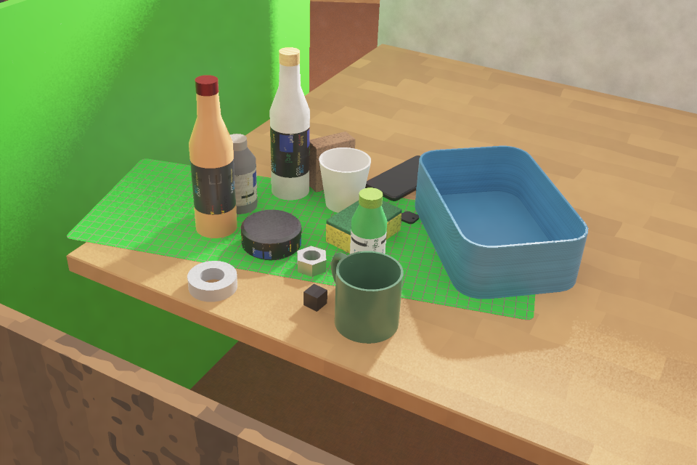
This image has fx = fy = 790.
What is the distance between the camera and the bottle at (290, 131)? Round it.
1.16 meters
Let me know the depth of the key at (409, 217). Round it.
1.19 meters
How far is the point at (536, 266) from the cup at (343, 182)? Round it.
0.31 meters
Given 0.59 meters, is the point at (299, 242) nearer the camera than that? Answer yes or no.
no
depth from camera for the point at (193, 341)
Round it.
1.86 meters
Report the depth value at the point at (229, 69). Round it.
1.66 meters
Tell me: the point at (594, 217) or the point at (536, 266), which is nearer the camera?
the point at (536, 266)
